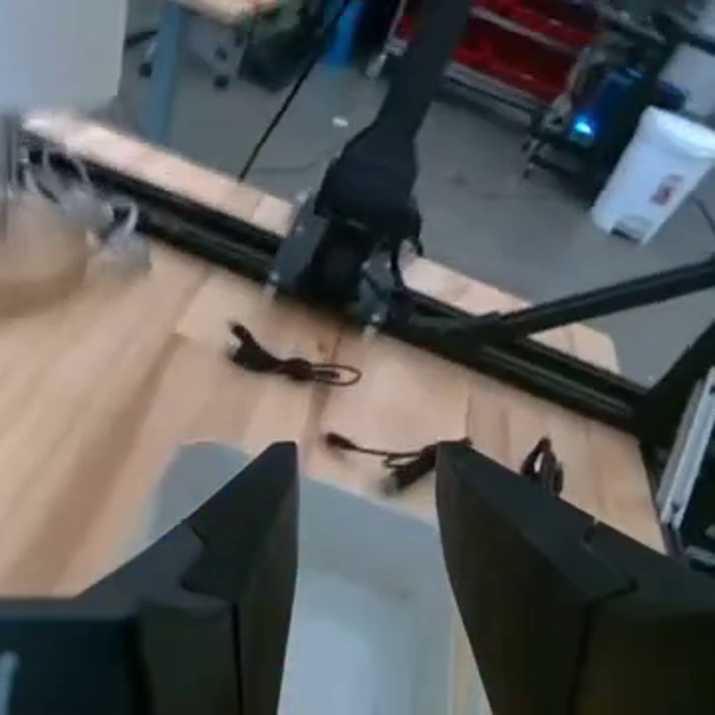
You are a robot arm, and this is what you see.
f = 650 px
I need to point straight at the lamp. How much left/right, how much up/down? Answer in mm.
Left by 196 mm and up by 97 mm.
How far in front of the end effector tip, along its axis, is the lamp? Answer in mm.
325 mm.
